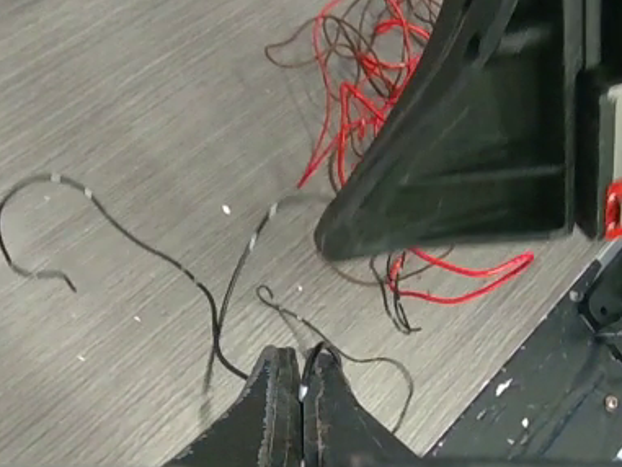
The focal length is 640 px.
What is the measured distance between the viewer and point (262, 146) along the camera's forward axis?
38.9cm

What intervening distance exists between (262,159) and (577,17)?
241 mm

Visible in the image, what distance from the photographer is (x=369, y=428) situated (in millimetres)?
92

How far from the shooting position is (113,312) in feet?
1.091

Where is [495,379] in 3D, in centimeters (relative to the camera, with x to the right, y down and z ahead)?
(12.0, 9.5, 41.1)

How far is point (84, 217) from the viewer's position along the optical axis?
0.339 m

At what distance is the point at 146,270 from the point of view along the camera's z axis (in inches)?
13.55

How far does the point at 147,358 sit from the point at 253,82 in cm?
17.7

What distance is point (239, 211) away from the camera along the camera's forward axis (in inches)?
14.67

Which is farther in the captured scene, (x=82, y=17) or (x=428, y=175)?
(x=82, y=17)

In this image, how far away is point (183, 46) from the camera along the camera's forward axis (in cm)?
38.6

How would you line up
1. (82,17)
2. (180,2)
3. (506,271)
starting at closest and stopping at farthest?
(82,17), (180,2), (506,271)

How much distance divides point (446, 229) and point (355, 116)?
0.222 metres

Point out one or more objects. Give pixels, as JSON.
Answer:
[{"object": "black cable", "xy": [217, 317]}]

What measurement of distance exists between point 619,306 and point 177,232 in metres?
0.316

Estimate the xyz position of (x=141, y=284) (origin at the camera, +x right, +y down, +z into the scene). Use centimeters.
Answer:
(-9.1, 2.8, 34.1)

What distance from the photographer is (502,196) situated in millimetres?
205

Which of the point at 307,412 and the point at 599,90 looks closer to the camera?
the point at 307,412
